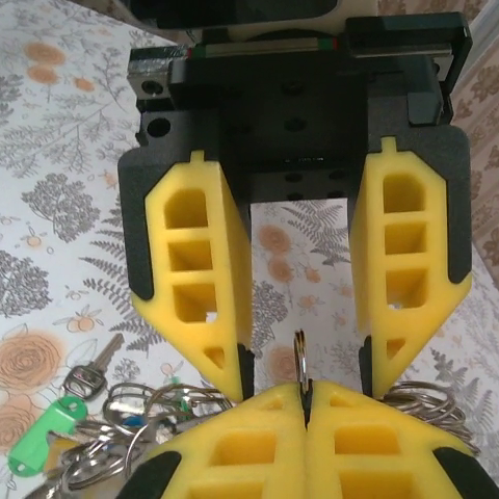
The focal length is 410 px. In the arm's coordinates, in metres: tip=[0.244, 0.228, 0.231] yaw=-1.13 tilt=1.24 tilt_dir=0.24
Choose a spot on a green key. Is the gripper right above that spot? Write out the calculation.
Green key: pixel (28, 456)
Going straight down, the gripper lands: below the picture
Gap right in the picture ~ -0.060 m
Gap up in the picture ~ 0.035 m
Picture right, in the arm's axes = (cos(yaw), sin(yaw)) = (cos(-1.13), sin(-1.13)) = (0.427, -0.904)
Picture up, in the arm's axes = (-sin(yaw), cos(yaw)) = (0.904, 0.427)
Move = gap right * picture right + gap up * picture up = -0.060 * (0.427, -0.904) + 0.035 * (0.904, 0.427) = (0.006, 0.069) m
Target = tip + move = (0.244, 0.228) + (0.006, 0.069) = (0.250, 0.297) m
Length of the move = sqrt(0.006**2 + 0.069**2) = 0.069 m
Lined up (within 0.02 m)? 0.069 >= 0.02, so no
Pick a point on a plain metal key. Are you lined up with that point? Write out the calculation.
Plain metal key: pixel (85, 382)
Going straight down, the gripper lands: below the picture
Gap right in the picture ~ -0.044 m
Gap up in the picture ~ 0.084 m
Picture right, in the arm's axes = (cos(yaw), sin(yaw)) = (cos(-1.13), sin(-1.13)) = (0.427, -0.904)
Picture up, in the arm's axes = (-sin(yaw), cos(yaw)) = (0.904, 0.427)
Move = gap right * picture right + gap up * picture up = -0.044 * (0.427, -0.904) + 0.084 * (0.904, 0.427) = (0.057, 0.076) m
Target = tip + move = (0.244, 0.228) + (0.057, 0.076) = (0.301, 0.304) m
Length of the move = sqrt(0.057**2 + 0.076**2) = 0.095 m
Lined up (within 0.02 m)? 0.095 >= 0.02, so no
